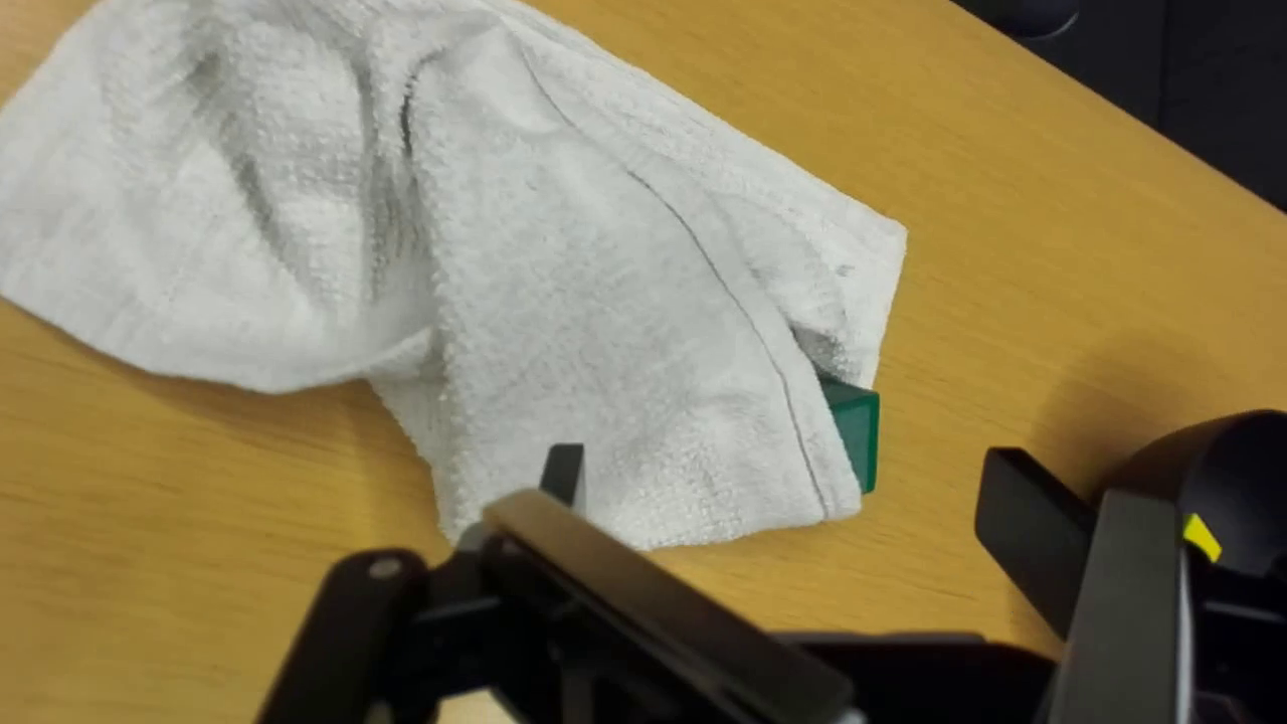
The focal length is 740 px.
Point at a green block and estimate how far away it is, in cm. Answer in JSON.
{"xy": [851, 400], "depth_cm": 29.3}
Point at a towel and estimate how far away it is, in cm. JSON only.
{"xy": [359, 189], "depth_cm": 23.9}
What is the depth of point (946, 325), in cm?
35.2
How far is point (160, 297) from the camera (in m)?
0.22
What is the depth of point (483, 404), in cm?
23.1
